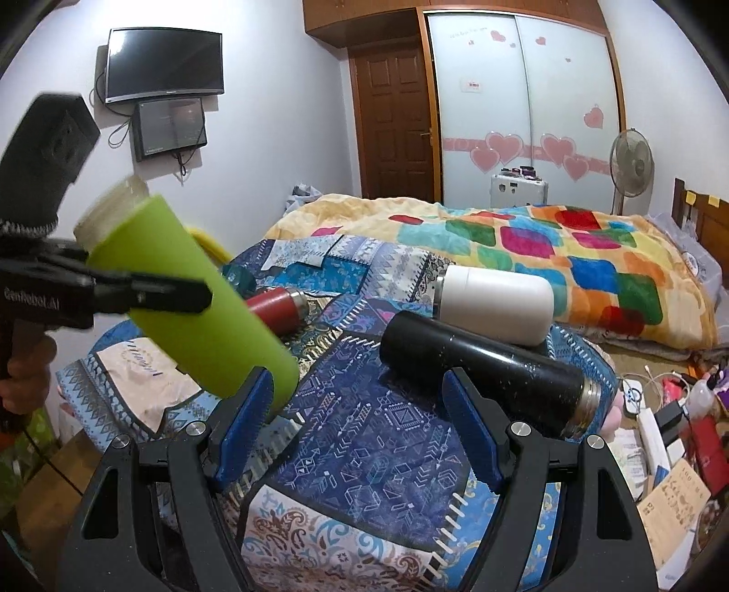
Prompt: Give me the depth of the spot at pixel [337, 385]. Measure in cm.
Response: 27.9

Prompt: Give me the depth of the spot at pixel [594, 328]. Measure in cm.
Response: 47.8

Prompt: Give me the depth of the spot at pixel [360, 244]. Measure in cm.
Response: 65.8

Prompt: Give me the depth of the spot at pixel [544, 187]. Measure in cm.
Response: 132.8

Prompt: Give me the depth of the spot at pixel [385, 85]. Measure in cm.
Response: 217.3

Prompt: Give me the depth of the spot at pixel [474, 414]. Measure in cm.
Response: 8.1

